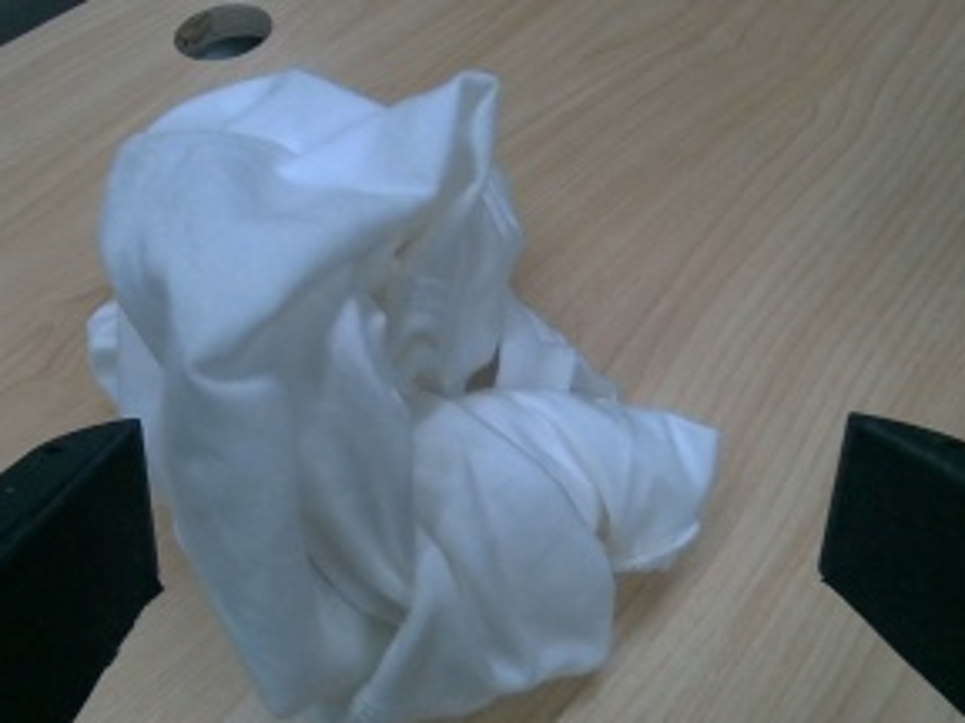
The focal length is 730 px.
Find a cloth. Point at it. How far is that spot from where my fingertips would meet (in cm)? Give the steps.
Where the fingertips would meet: at (471, 450), depth ≈ 11.4 cm
Cloth: at (383, 453), depth ≈ 13.0 cm
Ahead = object depth - fingertip depth = 13.0 - 11.4 = 1.6 cm
Right of the fingertips ≈ -1.4 cm
Down from the fingertips ≈ 0.2 cm
Total distance = √(ahead² + right² + down²) = √(1.6² + (-1.4)² + 0.2²) = 2.1 cm
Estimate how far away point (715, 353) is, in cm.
23.5
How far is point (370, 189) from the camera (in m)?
0.13
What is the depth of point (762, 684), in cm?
18.1
